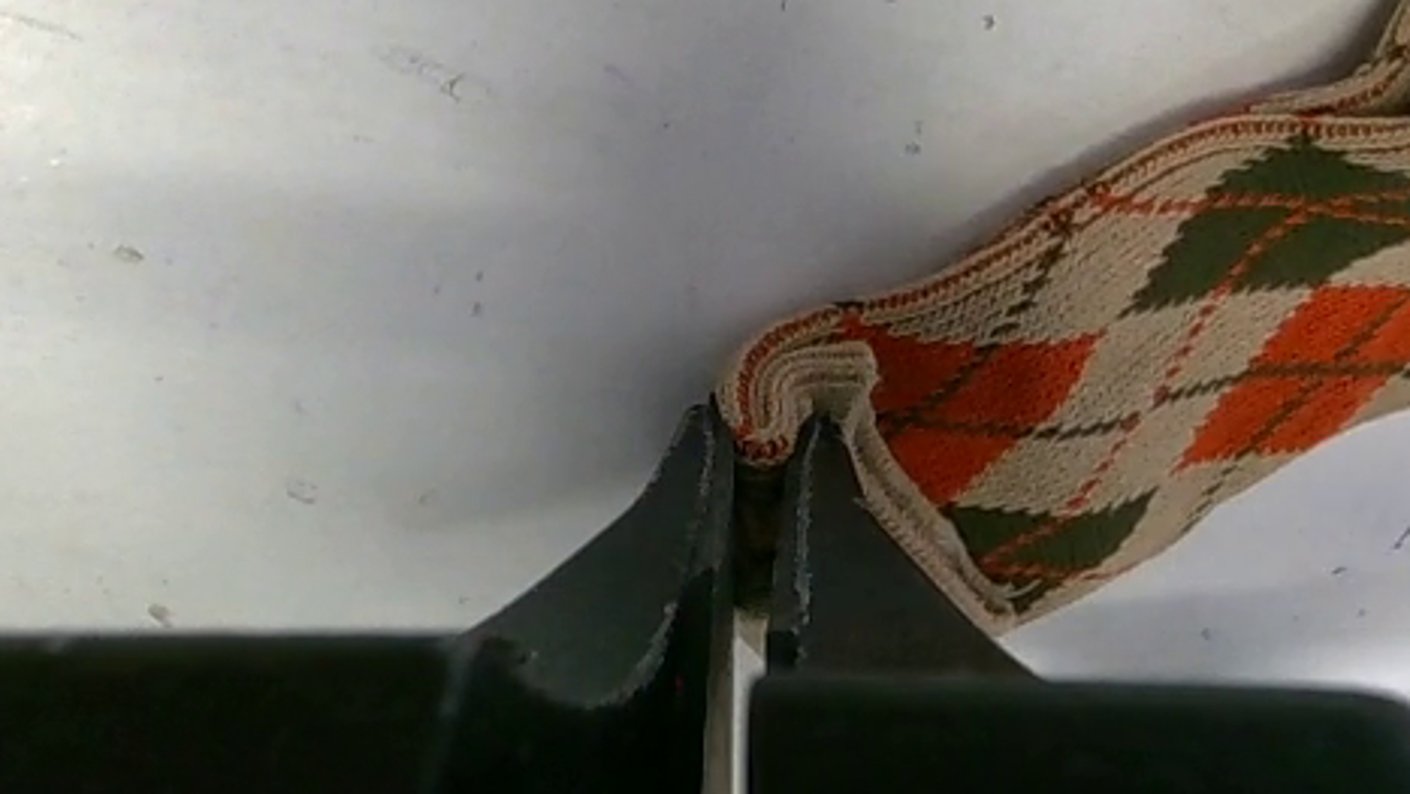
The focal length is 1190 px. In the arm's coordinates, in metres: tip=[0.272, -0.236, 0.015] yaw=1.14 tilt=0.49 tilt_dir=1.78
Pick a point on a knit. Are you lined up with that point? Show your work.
Knit: at (1402, 236)
Spot straight below the gripper: (752, 397)
Error right in the image ≈ 0.094 m
Error up in the image ≈ 0.011 m
Image right, in the arm's axes = (cos(yaw), sin(yaw)) = (cos(1.14), sin(1.14)) = (0.418, 0.909)
Image up, in the arm's axes = (-sin(yaw), cos(yaw)) = (-0.909, 0.418)
Move = error right · image right + error up · image up = 0.094 · (0.418, 0.909) + 0.011 · (-0.909, 0.418) = (0.029, 0.090) m
New position = tip + move = (0.272, -0.236) + (0.029, 0.090) = (0.301, -0.146) m
Distance to move = √(0.029² + 0.090²) = 0.095 m
Lined up (within 0.02 m)? 0.095 ≥ 0.02, so no
